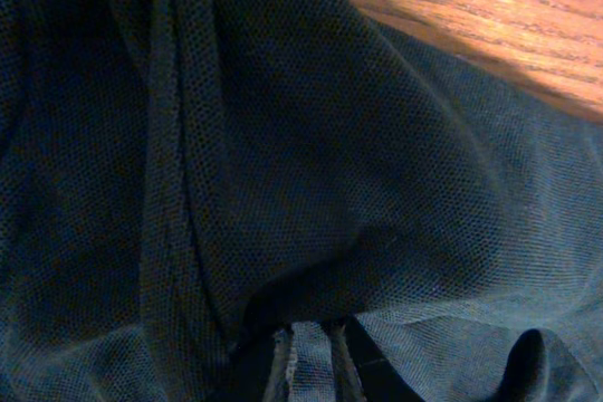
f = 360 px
Question: I need to center on the fabric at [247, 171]. Shift left or right? Tell me briefly.
Answer: Should be left.

Question: In the picture from the camera on the wrist, what's the up/down difference between the fabric and the gripper's direction line? Answer in a sentence.
Answer: You need 41 millimeters up.

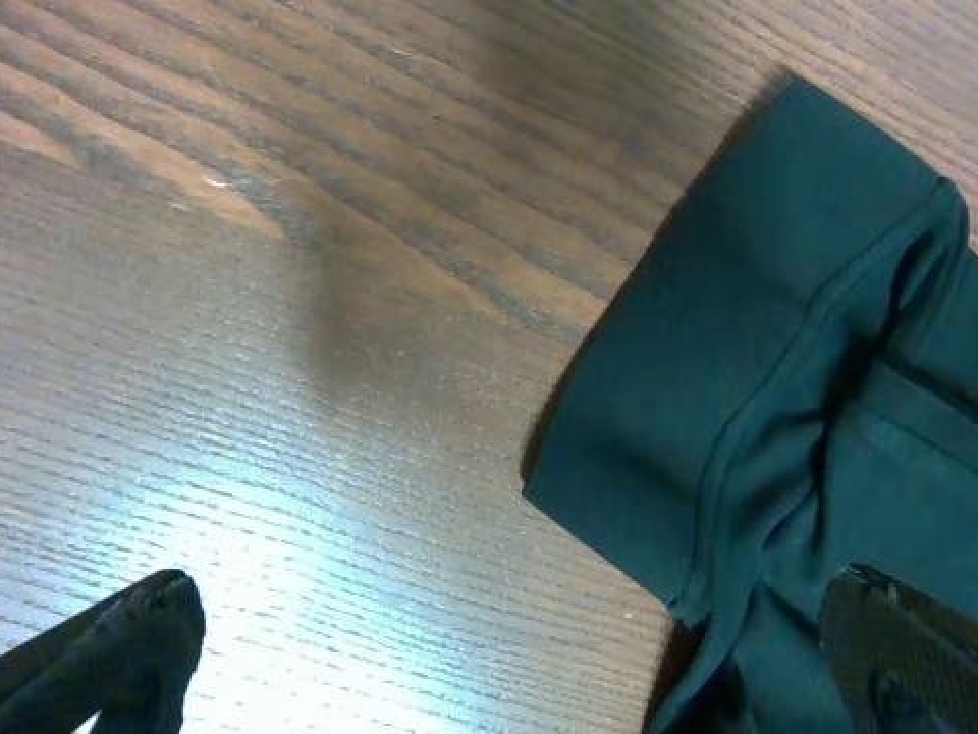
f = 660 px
Question: I need to center on the fabric at [824, 416]. Shift left or right? Tell me briefly.
Answer: Should be right.

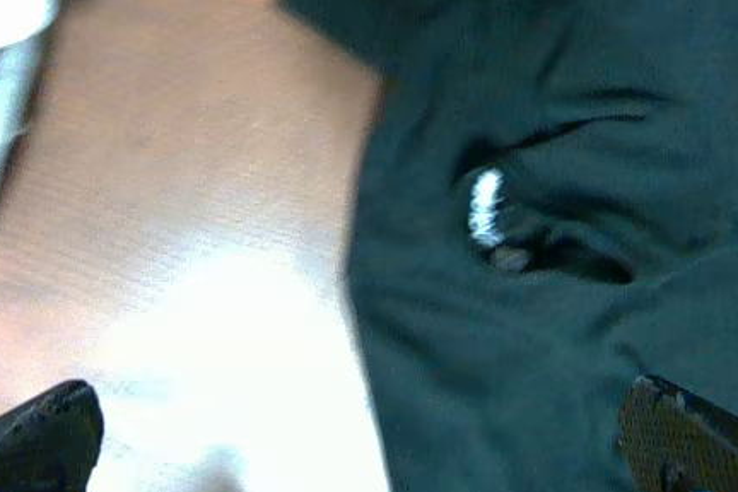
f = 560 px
Question: I need to center on the black fabric at [679, 113]. Shift left or right? Tell me briefly.
Answer: Should be right.

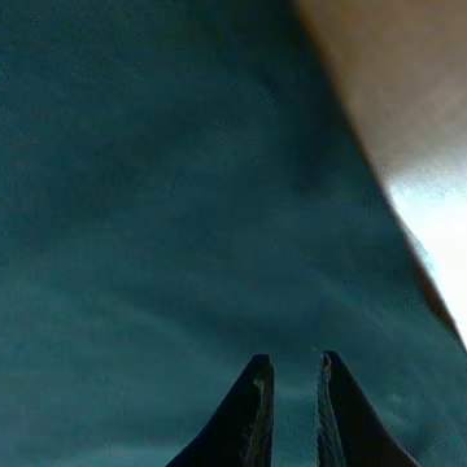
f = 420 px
Question: I need to center on the dark fabric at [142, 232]. Shift left or right? Tell me briefly.
Answer: Should be left.

